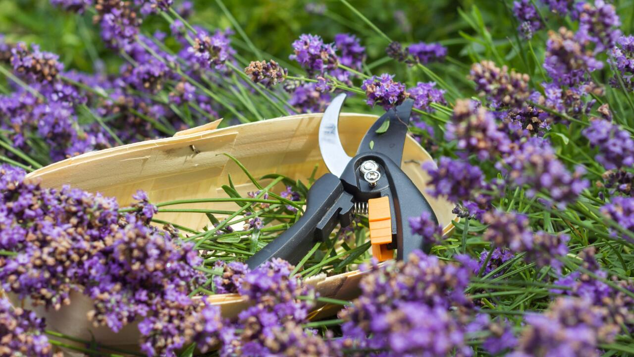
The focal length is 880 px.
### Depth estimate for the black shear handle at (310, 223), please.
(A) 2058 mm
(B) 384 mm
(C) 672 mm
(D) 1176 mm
(C)

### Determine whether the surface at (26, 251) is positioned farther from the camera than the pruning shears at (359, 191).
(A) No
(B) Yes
(A)

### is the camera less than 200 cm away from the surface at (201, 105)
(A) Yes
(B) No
(A)

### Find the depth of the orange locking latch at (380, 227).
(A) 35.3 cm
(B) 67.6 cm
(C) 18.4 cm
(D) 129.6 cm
(B)

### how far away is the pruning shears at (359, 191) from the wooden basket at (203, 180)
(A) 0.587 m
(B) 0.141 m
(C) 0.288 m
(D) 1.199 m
(B)

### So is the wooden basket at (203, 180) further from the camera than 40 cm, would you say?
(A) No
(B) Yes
(B)

